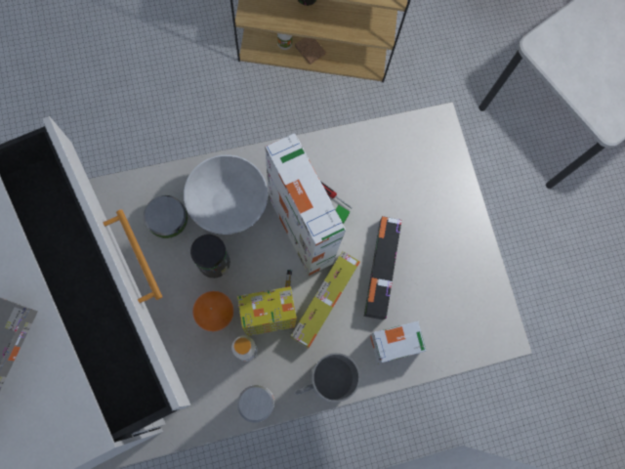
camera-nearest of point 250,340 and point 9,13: point 250,340
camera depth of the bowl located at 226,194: 1.41 meters
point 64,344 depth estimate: 0.96 meters
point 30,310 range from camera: 0.94 meters
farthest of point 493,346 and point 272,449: point 272,449
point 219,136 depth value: 2.37 meters
